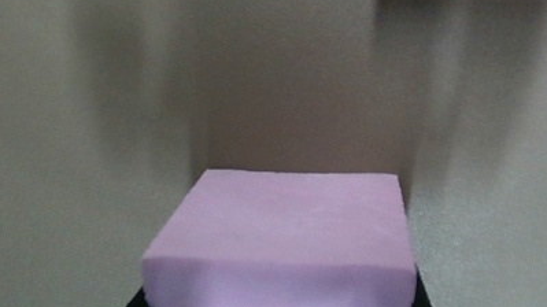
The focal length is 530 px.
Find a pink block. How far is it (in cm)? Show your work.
Pixel: (280, 276)
Edges: (147, 296), (413, 296)
Span in the image = 413 - 147 = 266 px
Physical span ≈ 6.1 cm
Depth = focal length × physical span / span in the image = 530 × 6.1 / 266 = 12.2 cm
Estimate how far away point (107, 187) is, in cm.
18.3
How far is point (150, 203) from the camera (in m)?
0.18
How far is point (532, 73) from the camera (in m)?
0.16
